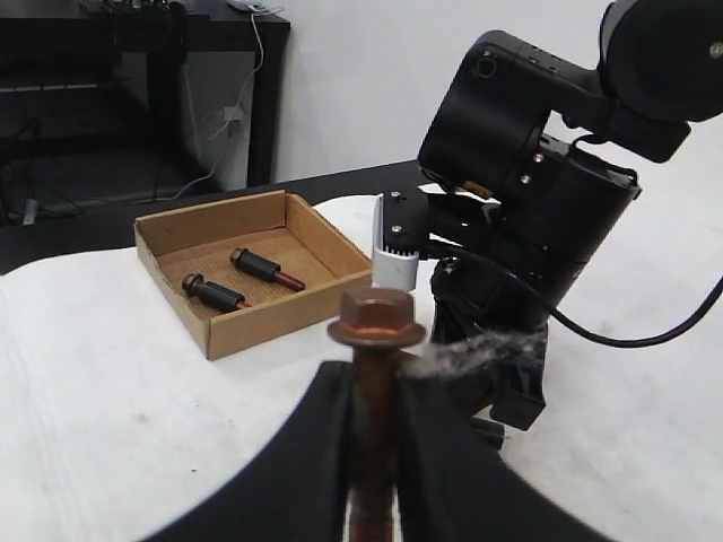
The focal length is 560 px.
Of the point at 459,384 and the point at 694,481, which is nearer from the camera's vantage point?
the point at 459,384

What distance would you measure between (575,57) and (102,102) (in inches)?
83.57

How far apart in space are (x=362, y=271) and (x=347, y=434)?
14.72 inches

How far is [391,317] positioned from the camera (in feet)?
0.350

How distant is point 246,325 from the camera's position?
0.418 m

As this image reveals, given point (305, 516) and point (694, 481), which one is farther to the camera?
point (694, 481)

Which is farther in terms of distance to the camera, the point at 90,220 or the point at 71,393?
the point at 90,220

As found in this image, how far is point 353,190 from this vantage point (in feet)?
2.275

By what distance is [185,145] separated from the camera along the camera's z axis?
2056mm

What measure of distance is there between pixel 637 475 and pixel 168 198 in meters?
1.782

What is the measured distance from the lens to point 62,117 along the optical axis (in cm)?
216.6

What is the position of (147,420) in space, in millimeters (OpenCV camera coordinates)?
(-140, 114, 367)

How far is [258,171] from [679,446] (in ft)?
4.435

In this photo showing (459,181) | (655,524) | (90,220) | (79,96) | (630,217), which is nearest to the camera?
(459,181)

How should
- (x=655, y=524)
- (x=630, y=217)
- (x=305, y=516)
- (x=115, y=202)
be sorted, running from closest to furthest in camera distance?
1. (x=305, y=516)
2. (x=655, y=524)
3. (x=630, y=217)
4. (x=115, y=202)

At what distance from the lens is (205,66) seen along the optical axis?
5.732ft

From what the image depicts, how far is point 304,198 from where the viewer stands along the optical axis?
0.658m

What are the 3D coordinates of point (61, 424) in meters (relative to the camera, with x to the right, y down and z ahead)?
(-0.190, 0.112, 0.355)

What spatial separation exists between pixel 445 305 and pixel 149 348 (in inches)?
9.00

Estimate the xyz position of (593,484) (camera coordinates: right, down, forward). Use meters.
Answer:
(0.157, 0.162, 0.382)

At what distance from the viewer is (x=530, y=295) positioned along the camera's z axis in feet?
0.977

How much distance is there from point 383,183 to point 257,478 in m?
0.659

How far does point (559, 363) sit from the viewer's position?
480mm
